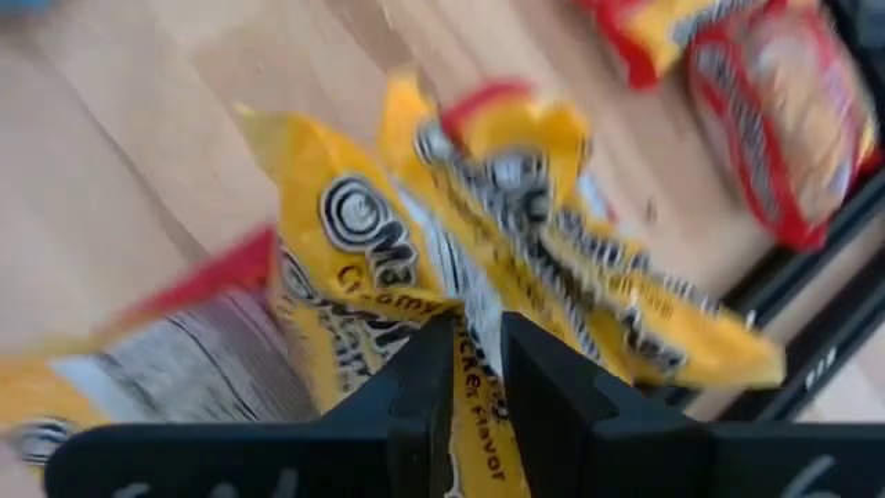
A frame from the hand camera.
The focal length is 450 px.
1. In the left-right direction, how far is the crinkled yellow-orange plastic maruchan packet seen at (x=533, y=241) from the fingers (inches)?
right 0.7 inches
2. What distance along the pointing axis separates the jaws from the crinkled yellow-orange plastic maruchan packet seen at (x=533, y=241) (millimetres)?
30 millimetres
